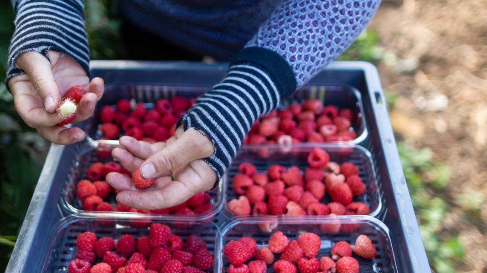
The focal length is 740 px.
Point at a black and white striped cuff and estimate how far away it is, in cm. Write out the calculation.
Pixel: (240, 101)
Opposite edges: (204, 159), (277, 53)
Size in pixels = sqrt((277 - 204)^2 + (159 - 53)^2) = 129 px
Real size: about 12.5 cm
Depth = focal length * real size / size in pixels = 740 * 12.5 / 129 = 71.7 cm
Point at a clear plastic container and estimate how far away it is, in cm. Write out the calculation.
Pixel: (328, 240)
Opposite edges: (217, 248), (392, 252)
Size in pixels = sqrt((392 - 217)^2 + (252 - 248)^2) = 175 px
Real size: about 18.0 cm
Depth = focal length * real size / size in pixels = 740 * 18.0 / 175 = 76.1 cm
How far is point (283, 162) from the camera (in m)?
0.868
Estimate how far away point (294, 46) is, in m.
0.727
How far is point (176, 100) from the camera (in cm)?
91.7
